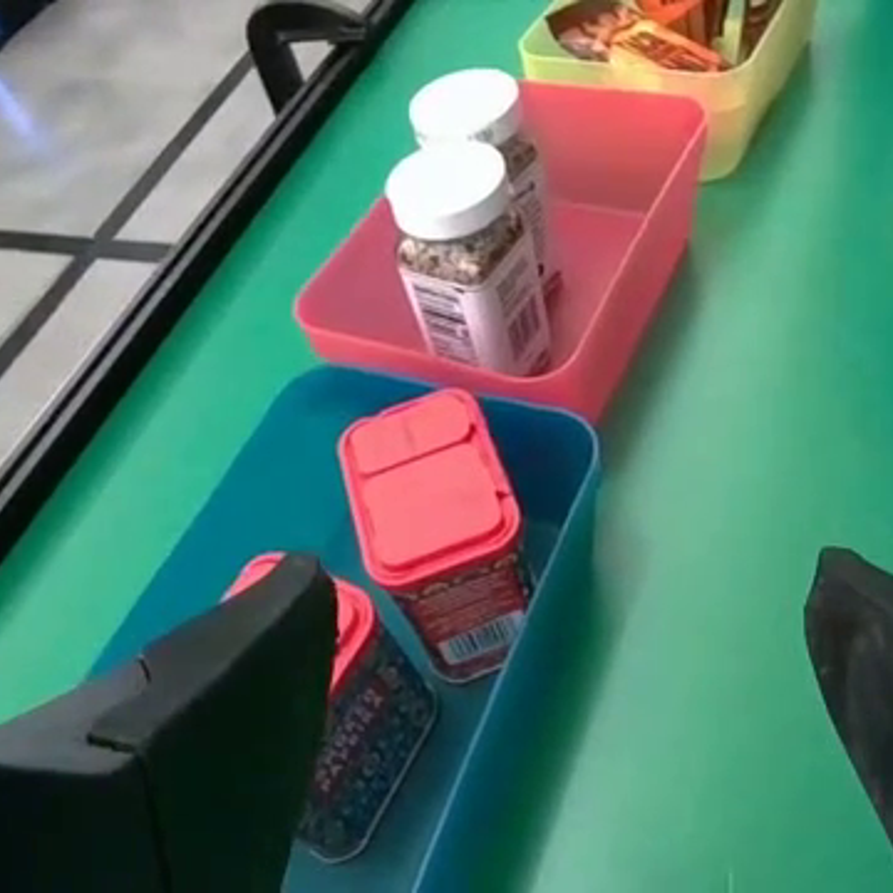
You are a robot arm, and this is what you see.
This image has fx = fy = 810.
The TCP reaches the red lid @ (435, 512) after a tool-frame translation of 30 millimeters left, 47 millimeters down and 134 millimeters forward.
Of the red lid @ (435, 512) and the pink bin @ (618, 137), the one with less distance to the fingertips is the red lid.
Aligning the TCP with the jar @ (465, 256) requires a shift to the left.
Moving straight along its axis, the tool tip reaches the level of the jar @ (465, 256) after 220 millimeters.
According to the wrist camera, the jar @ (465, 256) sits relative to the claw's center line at 22 millimeters up.
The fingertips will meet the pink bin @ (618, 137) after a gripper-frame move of 54 millimeters right, 69 millimeters up and 364 millimeters forward.
